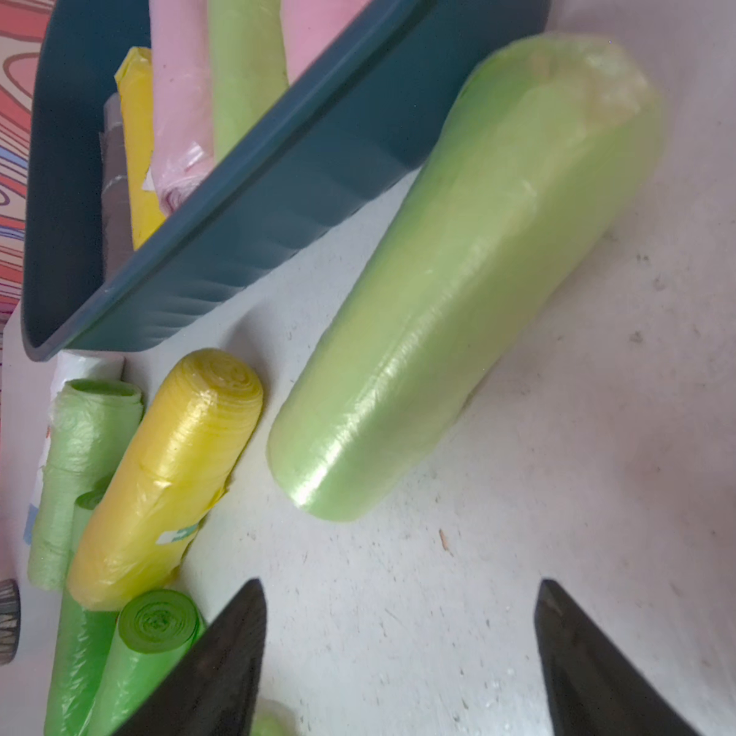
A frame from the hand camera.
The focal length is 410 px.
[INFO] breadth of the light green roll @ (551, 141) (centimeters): 5
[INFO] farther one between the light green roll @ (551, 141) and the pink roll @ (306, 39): pink roll
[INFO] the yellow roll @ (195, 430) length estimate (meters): 0.16
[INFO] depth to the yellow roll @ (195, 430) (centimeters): 20
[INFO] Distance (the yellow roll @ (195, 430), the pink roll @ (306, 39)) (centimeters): 17
